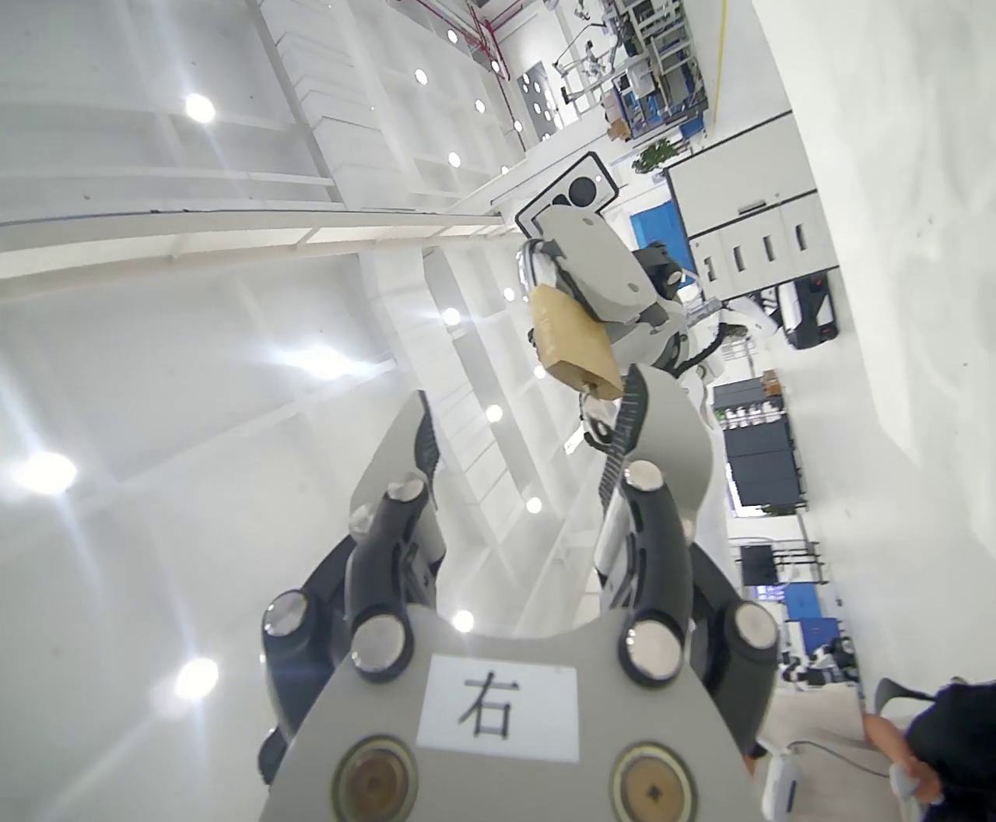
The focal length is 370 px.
Q: In the real world, how long is the brass padlock? (Unit: inches)
A: 1.7 inches
